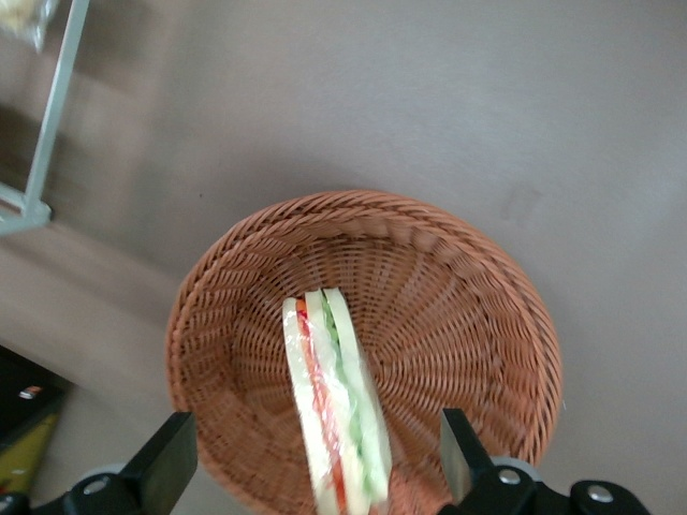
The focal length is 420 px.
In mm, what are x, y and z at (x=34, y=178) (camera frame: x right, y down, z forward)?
(-245, -67, 324)

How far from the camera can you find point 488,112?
30.5 cm

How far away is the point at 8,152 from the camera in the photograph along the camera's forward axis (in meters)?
0.343

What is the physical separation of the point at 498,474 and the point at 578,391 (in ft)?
0.965

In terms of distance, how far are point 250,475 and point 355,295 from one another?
180 millimetres

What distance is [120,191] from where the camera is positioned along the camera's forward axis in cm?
34.6

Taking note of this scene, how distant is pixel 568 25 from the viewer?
28.6 cm

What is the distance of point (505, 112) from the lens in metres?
0.304

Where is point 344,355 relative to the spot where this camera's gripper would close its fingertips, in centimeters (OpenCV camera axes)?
(1.0, 1.1, 12.4)

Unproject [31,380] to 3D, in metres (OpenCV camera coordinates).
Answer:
(-0.286, 0.106, 0.376)

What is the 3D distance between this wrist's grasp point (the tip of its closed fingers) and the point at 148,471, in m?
0.069

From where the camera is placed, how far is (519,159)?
1.020ft

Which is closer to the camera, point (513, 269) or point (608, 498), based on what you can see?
point (608, 498)

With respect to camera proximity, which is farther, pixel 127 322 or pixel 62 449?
pixel 62 449

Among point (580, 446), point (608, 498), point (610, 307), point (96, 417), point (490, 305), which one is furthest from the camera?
point (96, 417)

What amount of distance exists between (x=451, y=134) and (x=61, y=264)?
351 mm

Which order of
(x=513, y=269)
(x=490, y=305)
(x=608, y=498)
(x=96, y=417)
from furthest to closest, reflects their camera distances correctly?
1. (x=96, y=417)
2. (x=490, y=305)
3. (x=513, y=269)
4. (x=608, y=498)

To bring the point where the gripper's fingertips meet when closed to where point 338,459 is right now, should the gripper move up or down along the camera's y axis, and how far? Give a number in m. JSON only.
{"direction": "down", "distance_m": 0.069}

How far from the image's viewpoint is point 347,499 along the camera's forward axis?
24.8 cm

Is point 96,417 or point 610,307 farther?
point 96,417

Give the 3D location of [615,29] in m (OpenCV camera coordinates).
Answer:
(0.184, -0.161, 0.284)

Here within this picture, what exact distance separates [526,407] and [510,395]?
0.052 feet

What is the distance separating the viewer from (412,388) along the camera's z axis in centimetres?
35.2

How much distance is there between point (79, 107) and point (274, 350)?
25.0 cm

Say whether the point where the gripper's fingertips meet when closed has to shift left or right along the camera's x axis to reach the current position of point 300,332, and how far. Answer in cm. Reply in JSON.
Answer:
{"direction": "left", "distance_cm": 2.1}

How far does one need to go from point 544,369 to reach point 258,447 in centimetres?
24.8

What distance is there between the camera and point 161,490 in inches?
4.41
